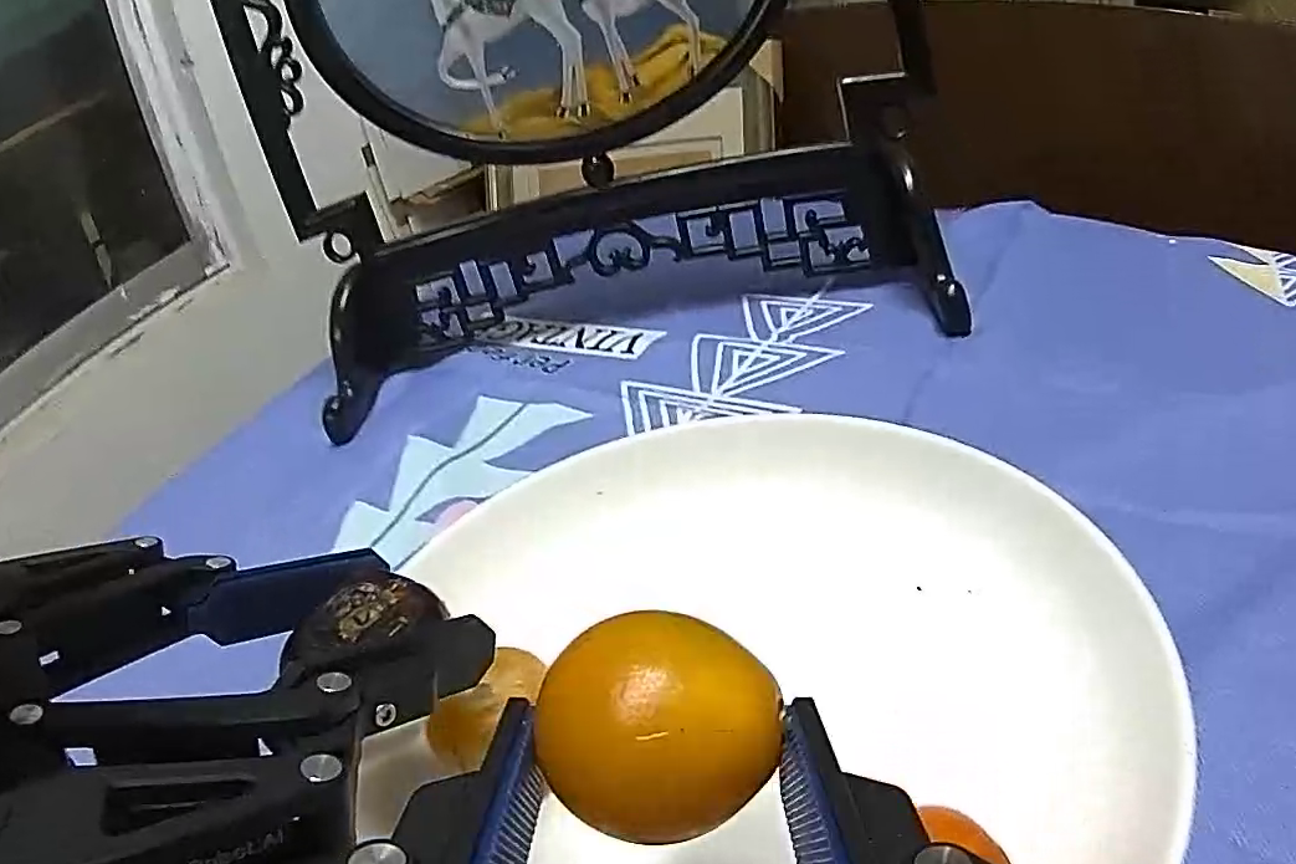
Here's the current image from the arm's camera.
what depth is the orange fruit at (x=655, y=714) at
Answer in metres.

0.103 metres

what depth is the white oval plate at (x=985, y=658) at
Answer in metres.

0.215 metres

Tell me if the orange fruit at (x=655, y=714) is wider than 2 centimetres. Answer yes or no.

Yes

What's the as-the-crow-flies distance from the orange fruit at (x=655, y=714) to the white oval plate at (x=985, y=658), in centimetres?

15.0 centimetres

